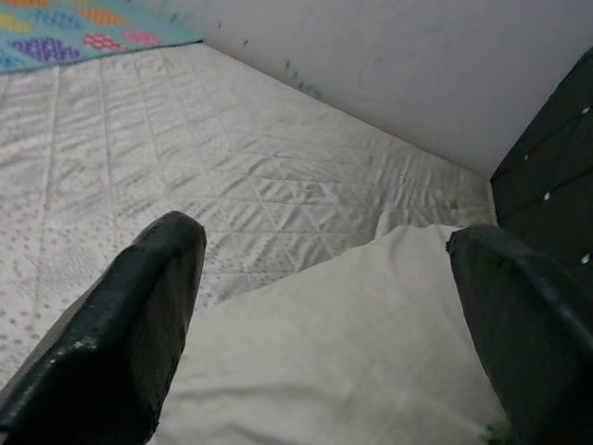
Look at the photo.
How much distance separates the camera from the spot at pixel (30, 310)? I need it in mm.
460 millimetres, roughly.
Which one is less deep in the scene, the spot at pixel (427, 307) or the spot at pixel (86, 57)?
The spot at pixel (427, 307), by the look of it.
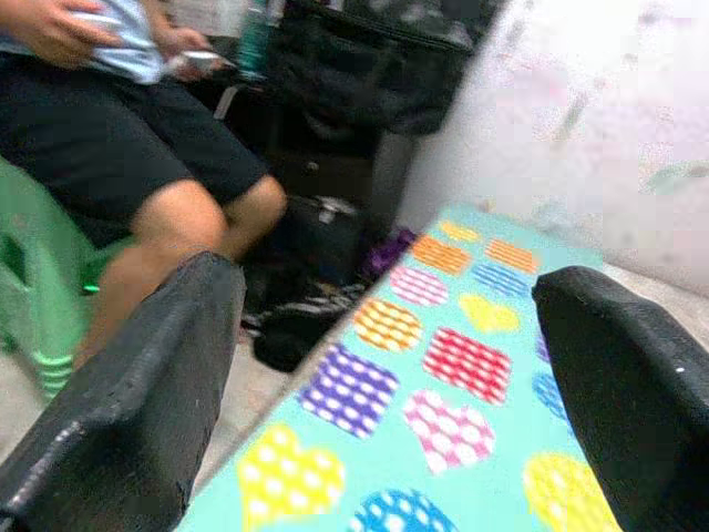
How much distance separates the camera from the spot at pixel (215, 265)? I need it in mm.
86 millimetres, roughly.
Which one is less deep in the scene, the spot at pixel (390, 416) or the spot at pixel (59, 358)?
The spot at pixel (390, 416), by the look of it.
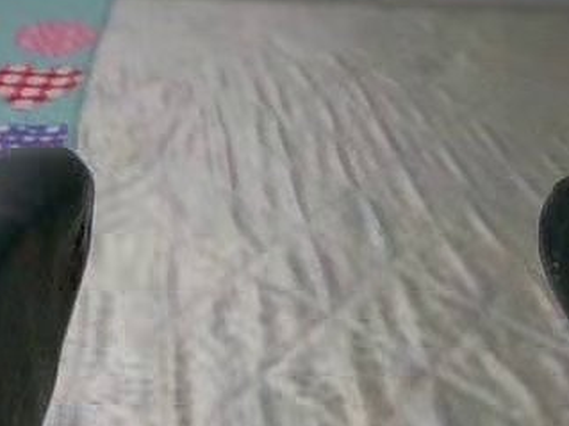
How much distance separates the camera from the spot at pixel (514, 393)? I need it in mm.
566 millimetres, roughly.
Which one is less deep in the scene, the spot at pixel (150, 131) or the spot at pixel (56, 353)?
The spot at pixel (56, 353), by the look of it.
